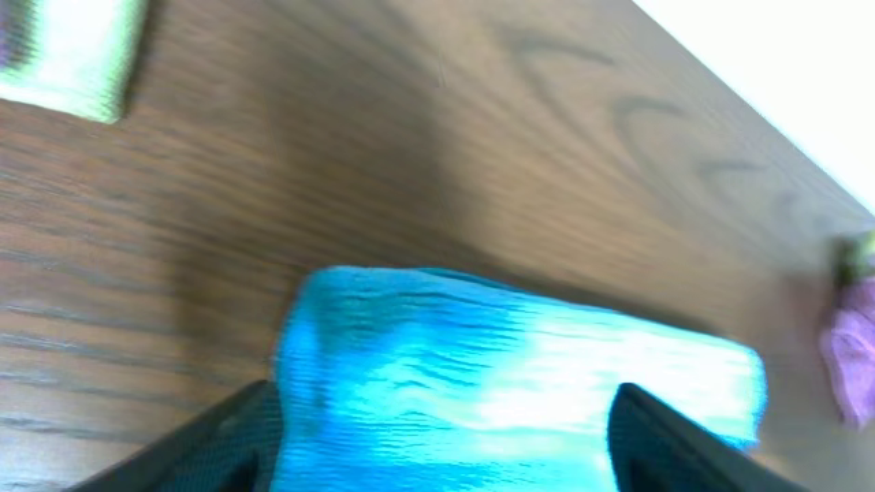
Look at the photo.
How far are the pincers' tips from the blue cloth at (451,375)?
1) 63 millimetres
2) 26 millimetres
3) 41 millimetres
1)
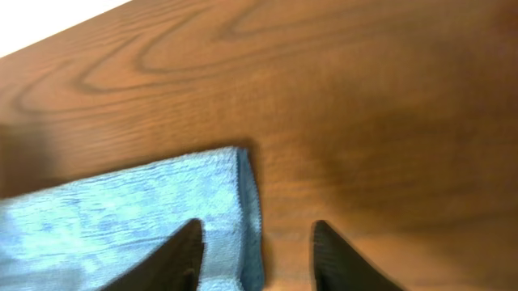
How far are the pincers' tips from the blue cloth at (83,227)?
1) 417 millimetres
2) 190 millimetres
2)
